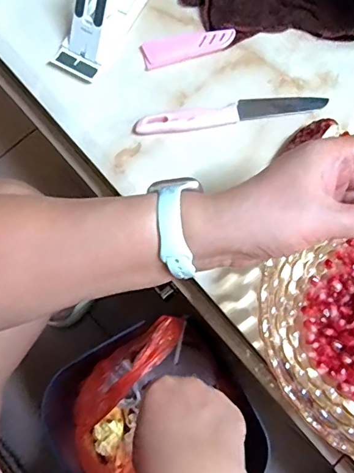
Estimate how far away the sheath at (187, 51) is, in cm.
48.4
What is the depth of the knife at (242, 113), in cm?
46.8
